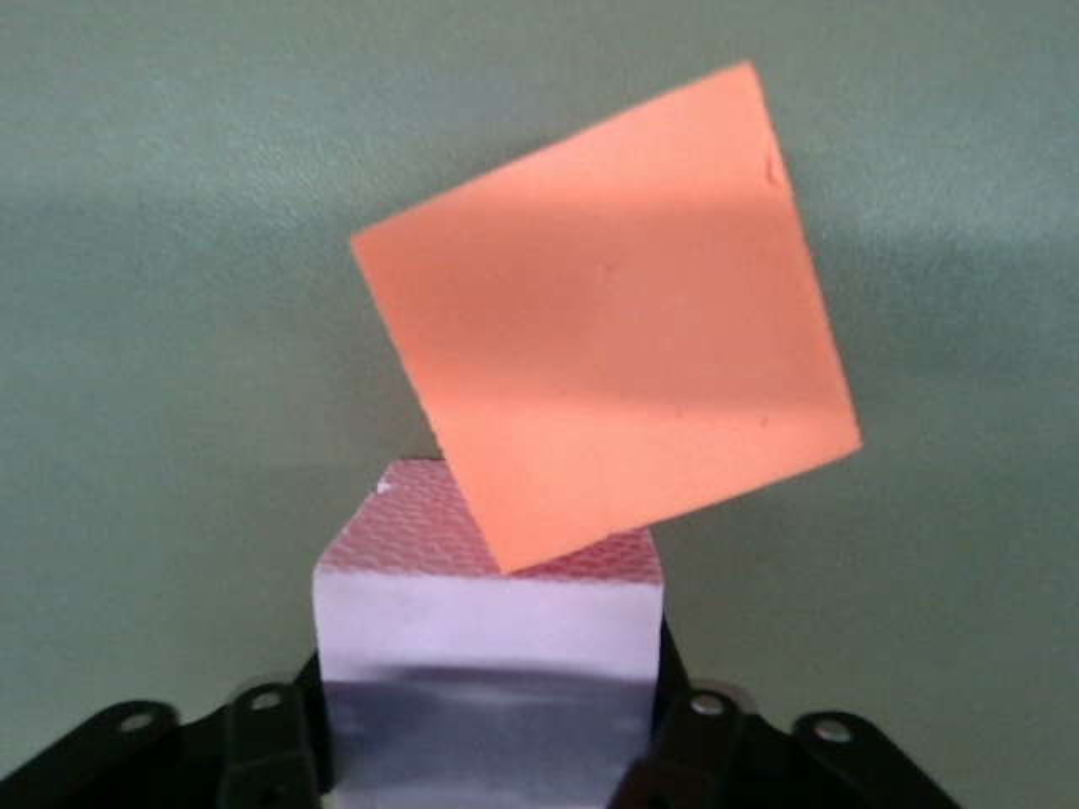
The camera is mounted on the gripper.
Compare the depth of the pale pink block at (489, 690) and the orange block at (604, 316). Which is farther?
the pale pink block
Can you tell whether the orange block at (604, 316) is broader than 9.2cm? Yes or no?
no
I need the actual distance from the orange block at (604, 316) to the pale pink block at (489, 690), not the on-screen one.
0.069m
